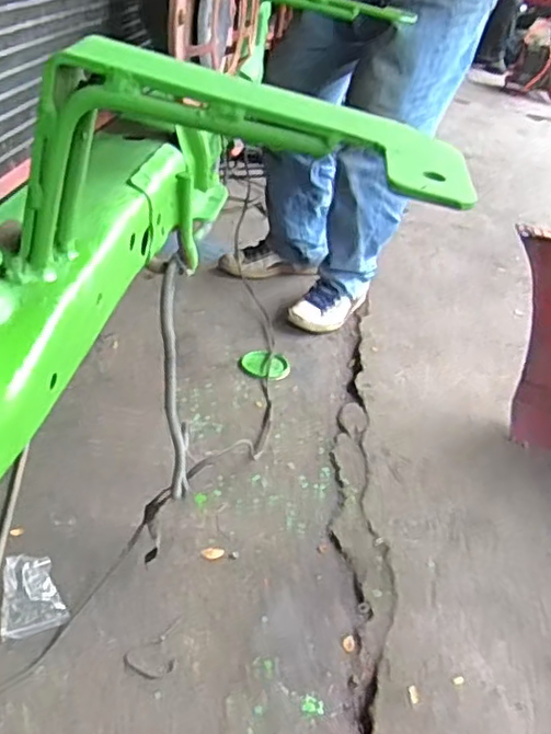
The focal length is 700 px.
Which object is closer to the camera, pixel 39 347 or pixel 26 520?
pixel 39 347

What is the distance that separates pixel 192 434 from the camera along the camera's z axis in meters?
1.194

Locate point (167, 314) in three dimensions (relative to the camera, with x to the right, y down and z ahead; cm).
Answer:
(-8.9, -4.3, 57.1)

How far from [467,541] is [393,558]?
0.130m

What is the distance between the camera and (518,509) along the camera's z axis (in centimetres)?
112.6

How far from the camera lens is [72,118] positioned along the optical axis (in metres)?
0.286

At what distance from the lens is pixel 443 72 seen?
135.9cm

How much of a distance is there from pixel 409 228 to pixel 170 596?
1.623 m

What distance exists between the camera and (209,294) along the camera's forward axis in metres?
1.608

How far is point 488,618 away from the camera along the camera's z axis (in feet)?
3.047

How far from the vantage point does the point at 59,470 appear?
42.75 inches

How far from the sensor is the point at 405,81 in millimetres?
1277

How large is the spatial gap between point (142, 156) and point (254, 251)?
1294mm

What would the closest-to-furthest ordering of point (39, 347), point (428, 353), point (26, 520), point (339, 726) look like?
1. point (39, 347)
2. point (339, 726)
3. point (26, 520)
4. point (428, 353)

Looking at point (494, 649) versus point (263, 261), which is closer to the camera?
point (494, 649)

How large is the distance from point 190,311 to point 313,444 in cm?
48.6

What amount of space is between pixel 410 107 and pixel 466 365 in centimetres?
53.3

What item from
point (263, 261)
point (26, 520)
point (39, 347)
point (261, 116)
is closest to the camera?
point (261, 116)

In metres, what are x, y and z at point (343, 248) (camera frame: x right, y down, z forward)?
(0.148, -0.260, 1.524)

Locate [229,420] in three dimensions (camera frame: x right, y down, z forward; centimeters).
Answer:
(-8.2, 9.5, 124.7)

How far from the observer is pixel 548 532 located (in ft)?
3.537

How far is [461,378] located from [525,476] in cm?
28.9

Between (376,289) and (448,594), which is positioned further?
(376,289)
